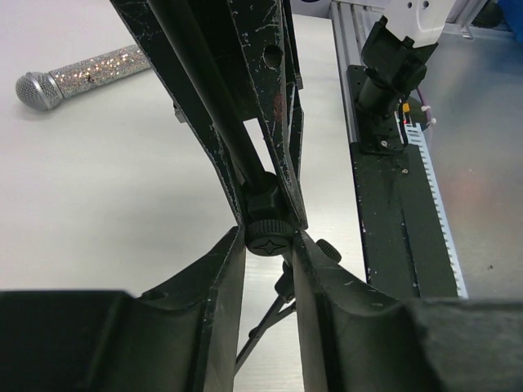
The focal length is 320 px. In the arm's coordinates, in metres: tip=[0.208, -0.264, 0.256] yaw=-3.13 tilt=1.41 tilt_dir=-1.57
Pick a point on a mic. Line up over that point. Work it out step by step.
Mic: at (41, 90)
Spot straight below the gripper: (267, 237)
Offset right in the picture: about -0.290 m
Offset up in the picture: about 0.273 m
Picture right, in the arm's axes = (cos(yaw), sin(yaw)) = (cos(-3.13), sin(-3.13)) = (-1.000, -0.012)
Picture up, in the arm's axes = (-sin(yaw), cos(yaw)) = (0.012, -1.000)
Move = offset right * picture right + offset up * picture up = -0.290 * (-1.000, -0.012) + 0.273 * (0.012, -1.000) = (0.293, -0.270) m
Goal = tip + move = (0.208, -0.264) + (0.293, -0.270) = (0.501, -0.534) m
Length of the move = sqrt(0.293^2 + (-0.270)^2) = 0.398 m
Already lined up (within 0.02 m)? 0.398 >= 0.02, so no
